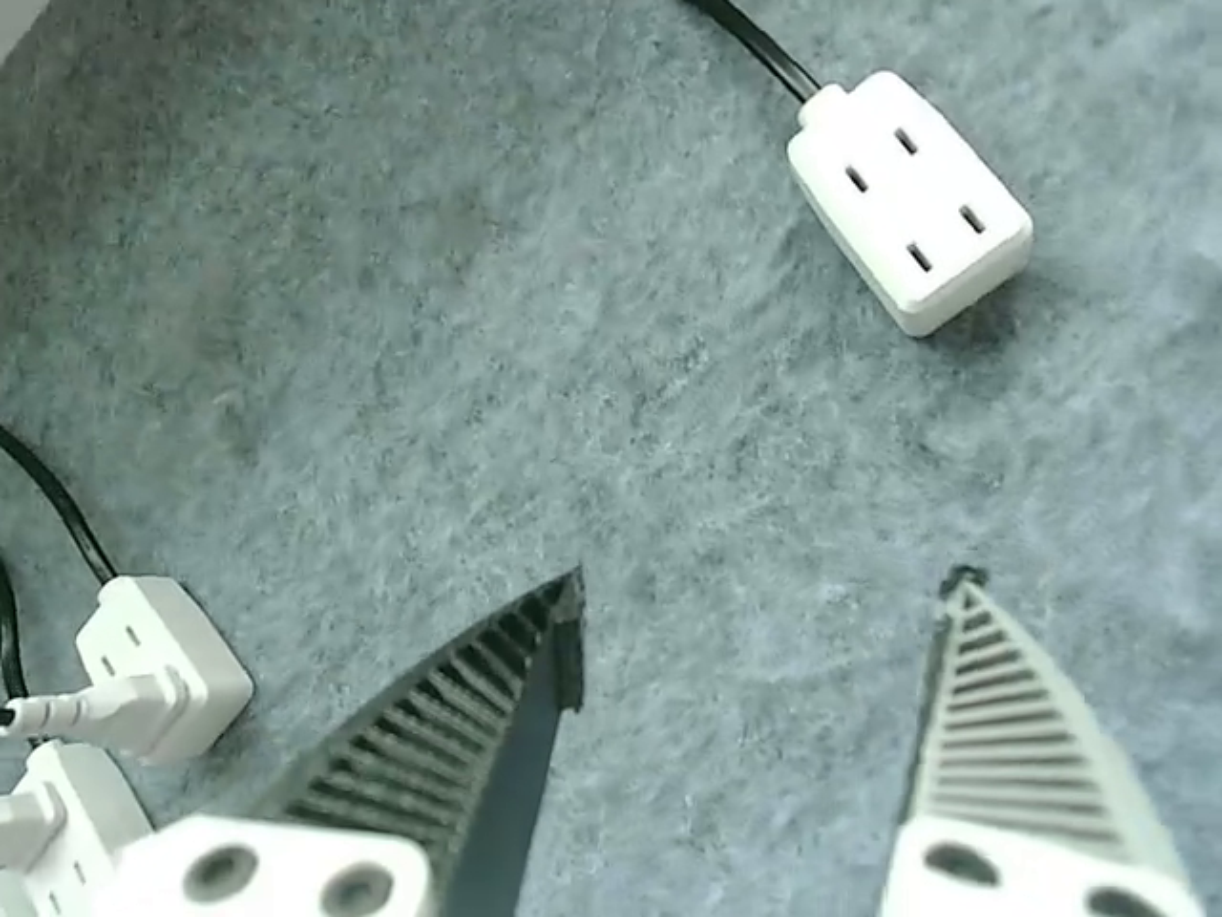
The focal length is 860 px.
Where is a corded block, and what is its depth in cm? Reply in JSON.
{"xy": [927, 224], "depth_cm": 17.3}
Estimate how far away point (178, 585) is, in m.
0.26
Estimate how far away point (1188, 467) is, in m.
0.17
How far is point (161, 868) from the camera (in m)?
0.07
